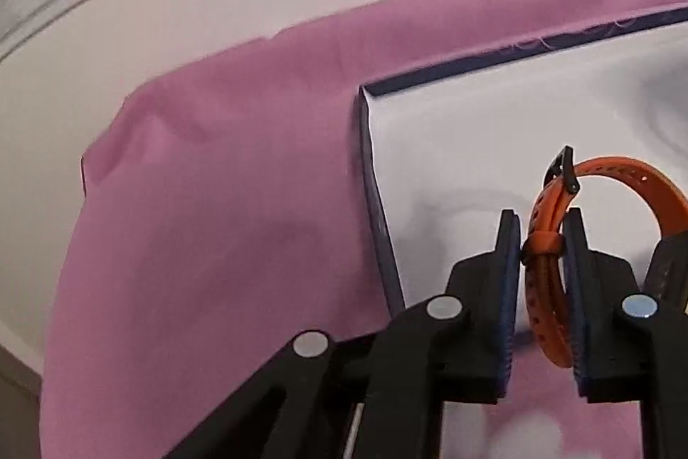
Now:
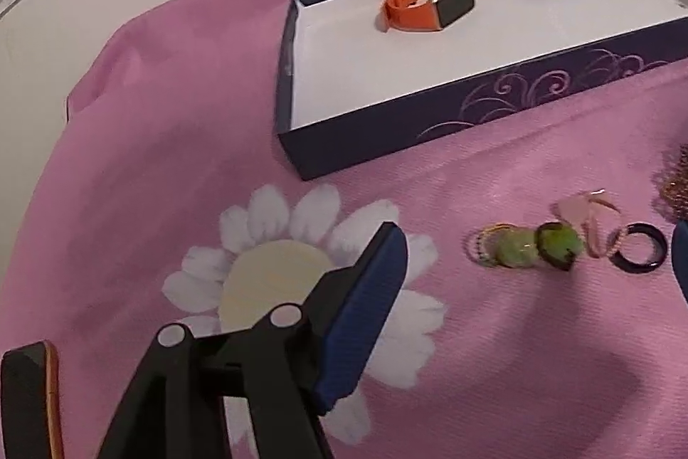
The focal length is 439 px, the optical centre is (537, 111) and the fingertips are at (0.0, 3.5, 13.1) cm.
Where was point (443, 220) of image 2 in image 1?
[610, 436]
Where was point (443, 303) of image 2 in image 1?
out of view
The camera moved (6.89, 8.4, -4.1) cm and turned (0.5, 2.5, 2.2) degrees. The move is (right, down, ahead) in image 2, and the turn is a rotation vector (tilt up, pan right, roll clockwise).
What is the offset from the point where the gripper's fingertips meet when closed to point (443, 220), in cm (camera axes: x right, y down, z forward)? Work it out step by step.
Match in image 1: (610, 436)
Lens distortion: too large to triangulate
Depth by eye ≈ 18.1 cm
Right of the camera ≈ -4.0 cm
Down from the camera ≈ 4.7 cm
From the fingertips = (right, down, depth) - fingertips = (-4.0, 4.7, 18.1) - (0.0, 3.5, 13.1) = (-4.0, 1.2, 5.0) cm
Is that point where the fingertips would close? no
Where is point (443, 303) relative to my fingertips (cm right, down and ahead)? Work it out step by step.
Match in image 1: out of view, so can't triangulate
Depth by eye ≈ 15.0 cm
Right of the camera ≈ -3.5 cm
Down from the camera ≈ 7.2 cm
From the fingertips = (right, down, depth) - fingertips = (-3.5, 7.2, 15.0) - (0.0, 3.5, 13.1) = (-3.5, 3.7, 1.9) cm
Is that point where the fingertips would close? no
